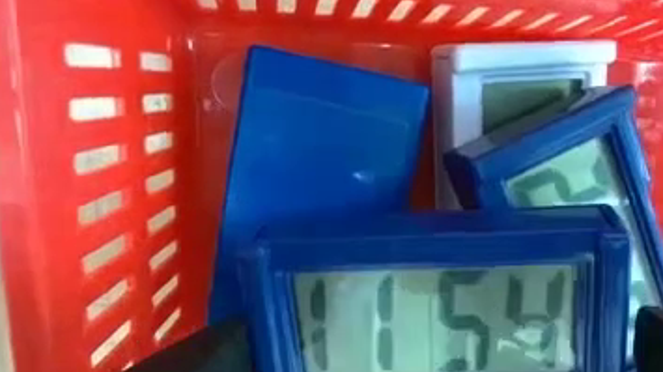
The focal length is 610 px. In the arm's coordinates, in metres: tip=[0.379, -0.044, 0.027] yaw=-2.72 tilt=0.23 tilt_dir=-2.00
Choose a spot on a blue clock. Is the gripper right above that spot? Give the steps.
Blue clock: at (434, 322)
Going straight down, the gripper lands at: (460, 341)
Offset right in the picture ≈ -0.006 m
Offset up in the picture ≈ 0.005 m
Picture right, in the arm's axes = (cos(yaw), sin(yaw)) = (cos(-2.72), sin(-2.72)) = (-0.912, -0.409)
Picture up, in the arm's axes = (-sin(yaw), cos(yaw)) = (0.409, -0.912)
Move = offset right × picture right + offset up × picture up = -0.006 × (-0.912, -0.409) + 0.005 × (0.409, -0.912) = (0.008, -0.002) m
New position = tip + move = (0.379, -0.044) + (0.008, -0.002) = (0.387, -0.046) m
Length of the move = √(0.008² + (-0.002)²) = 0.008 m
Lined up (within 0.02 m)? 0.008 < 0.02, so yes
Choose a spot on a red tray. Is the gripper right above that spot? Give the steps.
Red tray: at (90, 187)
Going straight down, the gripper lands at: (460, 341)
Offset right in the picture ≈ -0.057 m
Offset up in the picture ≈ 0.030 m
Picture right, in the arm's axes = (cos(yaw), sin(yaw)) = (cos(-2.72), sin(-2.72)) = (-0.912, -0.409)
Picture up, in the arm's axes = (-sin(yaw), cos(yaw)) = (0.409, -0.912)
Move = offset right × picture right + offset up × picture up = -0.057 × (-0.912, -0.409) + 0.030 × (0.409, -0.912) = (0.064, -0.004) m
New position = tip + move = (0.379, -0.044) + (0.064, -0.004) = (0.443, -0.048) m
Length of the move = √(0.064² + (-0.004)²) = 0.064 m
Lined up (within 0.02 m)? 0.064 ≥ 0.02, so no
